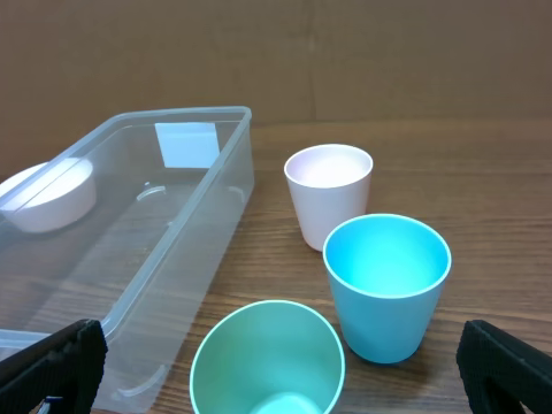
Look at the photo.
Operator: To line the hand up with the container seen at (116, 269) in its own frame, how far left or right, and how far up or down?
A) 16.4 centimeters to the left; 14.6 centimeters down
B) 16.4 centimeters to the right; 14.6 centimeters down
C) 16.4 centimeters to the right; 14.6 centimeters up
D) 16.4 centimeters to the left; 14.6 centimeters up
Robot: A
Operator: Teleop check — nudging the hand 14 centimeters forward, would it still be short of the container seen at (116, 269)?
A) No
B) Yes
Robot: B
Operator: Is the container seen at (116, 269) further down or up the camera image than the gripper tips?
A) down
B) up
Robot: B
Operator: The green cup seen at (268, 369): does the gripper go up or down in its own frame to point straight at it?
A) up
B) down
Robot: B
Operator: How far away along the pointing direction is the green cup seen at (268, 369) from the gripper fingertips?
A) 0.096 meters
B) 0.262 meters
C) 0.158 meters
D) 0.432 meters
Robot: A
